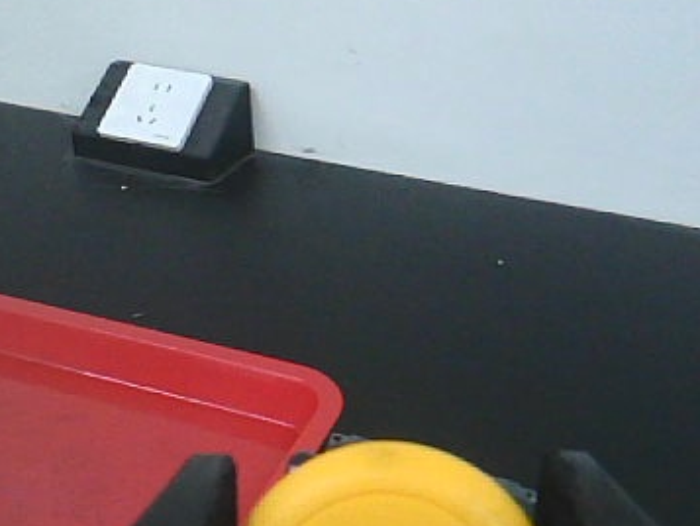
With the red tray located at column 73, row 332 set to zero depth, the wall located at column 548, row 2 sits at 173 mm.
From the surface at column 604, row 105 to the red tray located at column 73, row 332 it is 475 mm.
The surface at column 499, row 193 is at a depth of 894 mm.
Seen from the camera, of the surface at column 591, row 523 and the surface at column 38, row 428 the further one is the surface at column 38, row 428.
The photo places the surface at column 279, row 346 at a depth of 669 mm.
